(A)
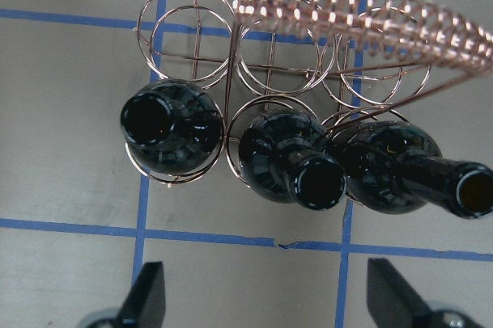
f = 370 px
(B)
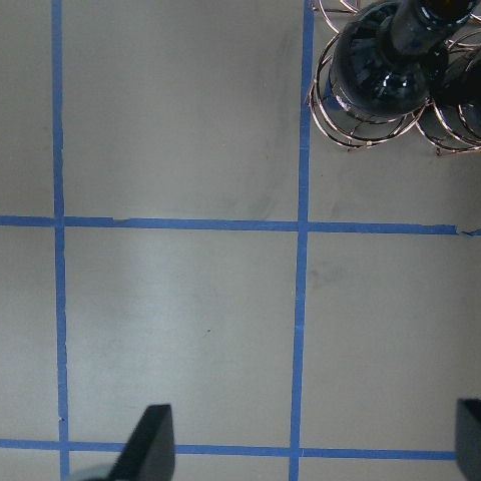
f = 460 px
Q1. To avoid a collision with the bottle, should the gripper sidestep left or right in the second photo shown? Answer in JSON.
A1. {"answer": "left"}

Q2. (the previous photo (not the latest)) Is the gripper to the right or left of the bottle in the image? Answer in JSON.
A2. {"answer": "right"}

